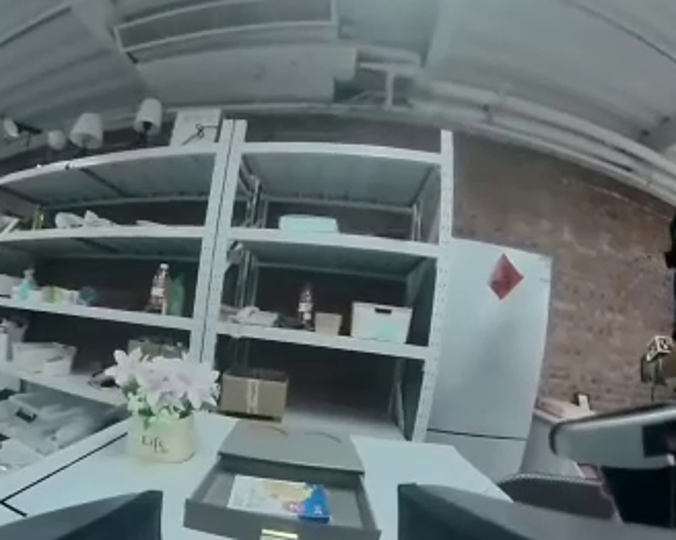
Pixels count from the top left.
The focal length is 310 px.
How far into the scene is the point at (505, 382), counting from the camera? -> 4.2 ft
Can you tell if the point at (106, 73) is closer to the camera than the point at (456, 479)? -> No
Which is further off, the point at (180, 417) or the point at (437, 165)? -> The point at (437, 165)
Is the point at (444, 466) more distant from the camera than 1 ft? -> Yes
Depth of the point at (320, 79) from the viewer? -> 6.2 ft
